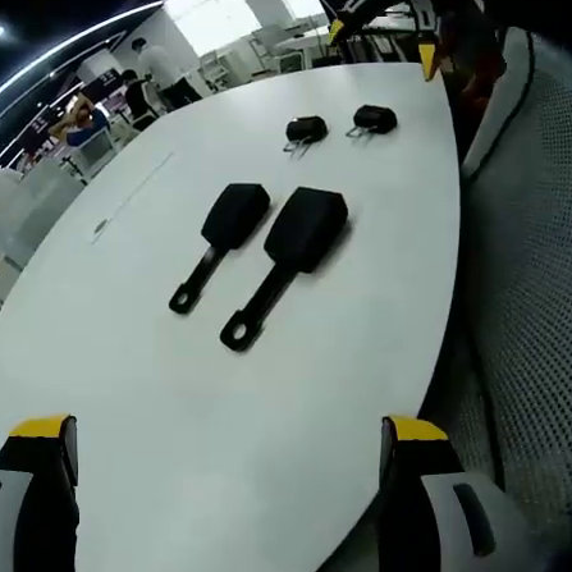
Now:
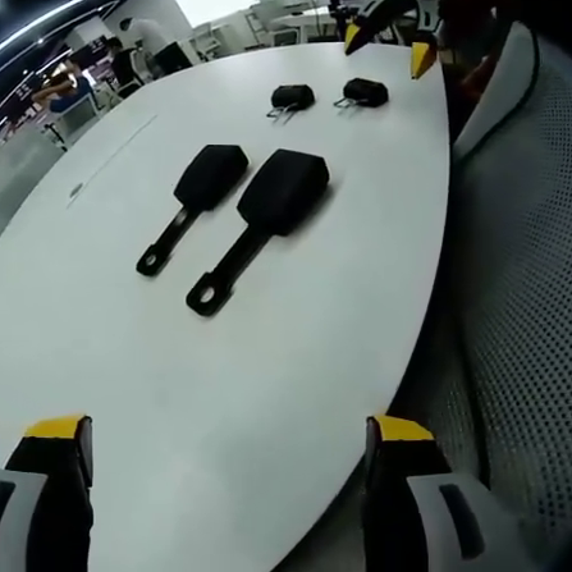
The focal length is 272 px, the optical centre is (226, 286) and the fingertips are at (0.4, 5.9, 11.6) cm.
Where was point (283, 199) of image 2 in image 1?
[307, 238]
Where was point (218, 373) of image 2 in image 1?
[251, 405]
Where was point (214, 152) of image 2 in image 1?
[236, 192]
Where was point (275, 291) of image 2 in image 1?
[303, 326]
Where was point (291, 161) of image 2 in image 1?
[311, 200]
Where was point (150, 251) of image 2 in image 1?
[181, 290]
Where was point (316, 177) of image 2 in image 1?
[336, 213]
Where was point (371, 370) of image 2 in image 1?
[394, 394]
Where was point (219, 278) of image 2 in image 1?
[250, 315]
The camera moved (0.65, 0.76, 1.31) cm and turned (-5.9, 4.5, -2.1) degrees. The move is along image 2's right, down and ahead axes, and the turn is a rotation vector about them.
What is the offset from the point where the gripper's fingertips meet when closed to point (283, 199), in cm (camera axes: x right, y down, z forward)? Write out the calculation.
In image 1: (307, 238)
Lens distortion: too large to triangulate
Depth ~ 19.0 cm
Right of the camera ~ 4.2 cm
Down from the camera ~ -6.4 cm
From the fingertips = (right, down, depth) - fingertips = (4.2, -6.4, 19.0) - (0.4, 5.9, 11.6) = (3.8, -12.3, 7.4) cm
Would closing now pinch that exact spot? no
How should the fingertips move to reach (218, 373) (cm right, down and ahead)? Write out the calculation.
In image 1: (251, 405)
Lens distortion: small
With the camera's turn undone = (251, 405) rotated by (5.9, -4.5, 2.1) degrees = (225, 373)
Disparity in x = 225 - 218 = 7 px, too small to triangulate
Depth ~ 17.4 cm
Right of the camera ~ -0.6 cm
Down from the camera ~ 5.7 cm
From the fingertips = (right, down, depth) - fingertips = (-0.6, 5.7, 17.4) - (0.4, 5.9, 11.6) = (-1.0, -0.2, 5.8) cm
Would closing now pinch that exact spot? no
